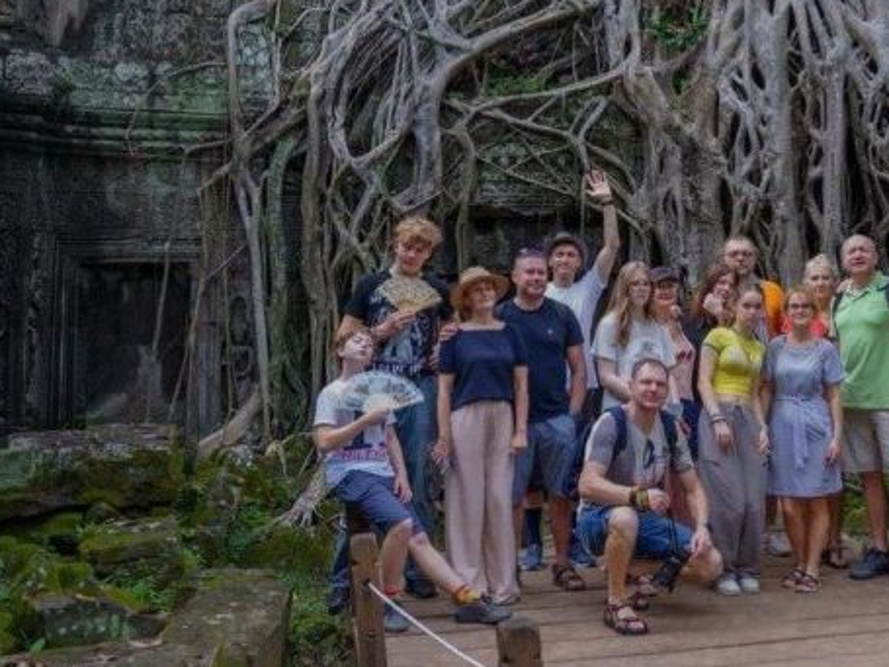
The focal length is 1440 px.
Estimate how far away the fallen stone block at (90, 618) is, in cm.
405.1
